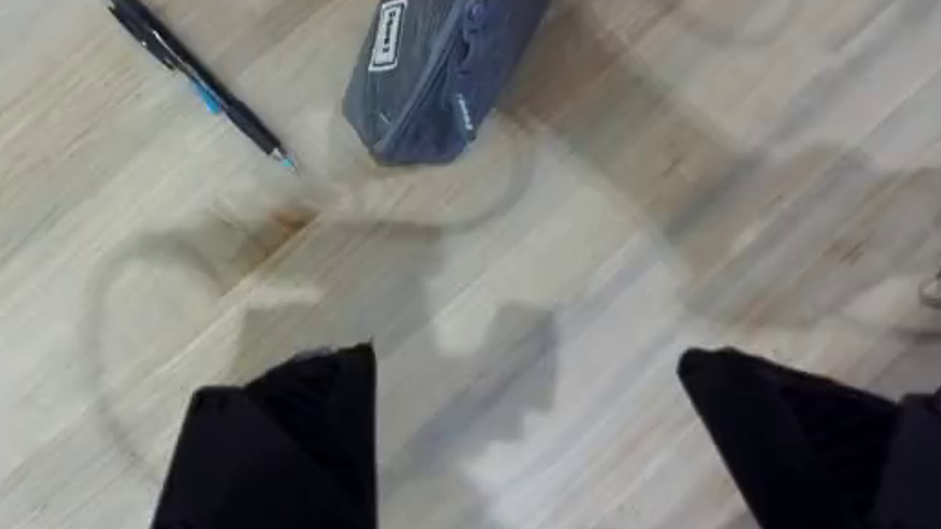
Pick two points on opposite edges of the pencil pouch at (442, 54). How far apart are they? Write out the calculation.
Physical size ≈ 7.8 cm
Edges: (373, 19), (502, 86)
Apparent size = √((502 - 373)² + (86 - 19)²) = 145 px
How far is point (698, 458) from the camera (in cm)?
43.2
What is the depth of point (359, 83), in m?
0.374
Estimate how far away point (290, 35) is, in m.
0.391
